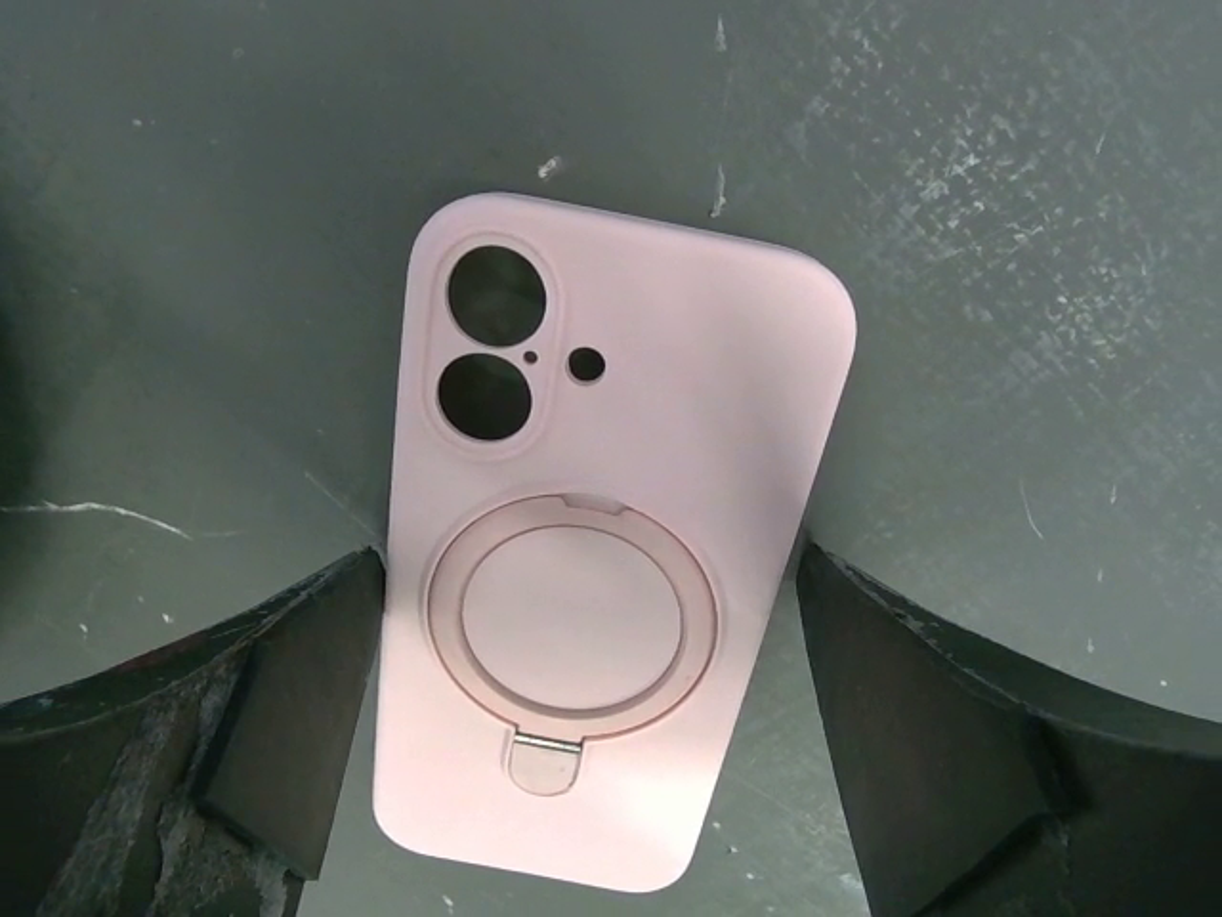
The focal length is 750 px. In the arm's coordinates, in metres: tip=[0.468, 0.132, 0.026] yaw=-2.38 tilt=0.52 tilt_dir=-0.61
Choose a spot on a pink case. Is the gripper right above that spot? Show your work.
Pink case: at (587, 564)
Spot straight below the gripper: (592, 566)
Gap right in the image ~ -0.001 m
Gap up in the image ~ 0.004 m
Image right, in the arm's axes = (cos(yaw), sin(yaw)) = (cos(-2.38), sin(-2.38)) = (-0.724, -0.690)
Image up, in the arm's axes = (-sin(yaw), cos(yaw)) = (0.690, -0.724)
Move = gap right * image right + gap up * image up = -0.001 * (-0.724, -0.690) + 0.004 * (0.690, -0.724) = (0.003, -0.002) m
Target = tip + move = (0.468, 0.132) + (0.003, -0.002) = (0.471, 0.130) m
Length of the move = sqrt(0.003**2 + (-0.002)**2) = 0.004 m
Lined up (within 0.02 m)? 0.004 < 0.02, so yes
